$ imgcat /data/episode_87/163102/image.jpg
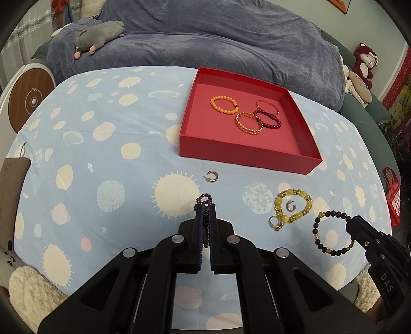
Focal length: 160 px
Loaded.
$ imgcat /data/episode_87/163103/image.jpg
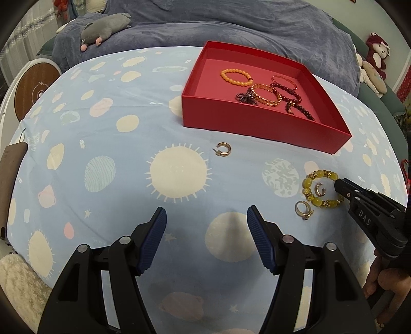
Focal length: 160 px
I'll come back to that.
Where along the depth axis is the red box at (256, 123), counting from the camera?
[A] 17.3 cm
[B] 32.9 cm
[A] 17.3 cm
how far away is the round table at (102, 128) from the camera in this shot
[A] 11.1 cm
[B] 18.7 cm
[B] 18.7 cm
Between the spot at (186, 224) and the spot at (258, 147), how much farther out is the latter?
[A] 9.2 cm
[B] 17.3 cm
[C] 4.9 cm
[C] 4.9 cm
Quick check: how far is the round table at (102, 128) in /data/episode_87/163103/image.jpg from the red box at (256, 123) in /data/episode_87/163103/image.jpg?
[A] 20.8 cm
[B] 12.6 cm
[A] 20.8 cm
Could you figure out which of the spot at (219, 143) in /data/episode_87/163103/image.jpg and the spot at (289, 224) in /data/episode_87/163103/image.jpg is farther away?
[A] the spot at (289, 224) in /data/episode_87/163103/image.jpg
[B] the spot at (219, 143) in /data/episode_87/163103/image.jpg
[B] the spot at (219, 143) in /data/episode_87/163103/image.jpg
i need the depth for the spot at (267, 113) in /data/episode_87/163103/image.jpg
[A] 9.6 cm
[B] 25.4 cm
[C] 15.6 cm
[C] 15.6 cm
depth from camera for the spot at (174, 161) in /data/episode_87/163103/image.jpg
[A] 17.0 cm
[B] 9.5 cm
[A] 17.0 cm
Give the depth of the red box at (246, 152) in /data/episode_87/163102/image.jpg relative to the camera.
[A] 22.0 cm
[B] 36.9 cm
[A] 22.0 cm
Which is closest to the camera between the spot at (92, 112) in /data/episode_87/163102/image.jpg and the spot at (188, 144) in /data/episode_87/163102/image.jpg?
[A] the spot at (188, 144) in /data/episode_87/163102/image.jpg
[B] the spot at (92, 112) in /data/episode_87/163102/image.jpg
[A] the spot at (188, 144) in /data/episode_87/163102/image.jpg
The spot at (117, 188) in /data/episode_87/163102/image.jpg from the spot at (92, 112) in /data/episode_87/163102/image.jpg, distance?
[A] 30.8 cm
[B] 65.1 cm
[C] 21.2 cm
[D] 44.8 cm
[C] 21.2 cm
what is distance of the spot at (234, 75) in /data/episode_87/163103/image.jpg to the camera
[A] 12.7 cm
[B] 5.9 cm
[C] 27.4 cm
[C] 27.4 cm
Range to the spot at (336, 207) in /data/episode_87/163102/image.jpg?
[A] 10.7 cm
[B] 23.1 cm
[B] 23.1 cm
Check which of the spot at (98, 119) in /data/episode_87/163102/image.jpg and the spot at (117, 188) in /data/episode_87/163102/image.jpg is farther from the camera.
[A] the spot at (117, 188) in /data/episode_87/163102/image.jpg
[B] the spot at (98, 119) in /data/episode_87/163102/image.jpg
[B] the spot at (98, 119) in /data/episode_87/163102/image.jpg
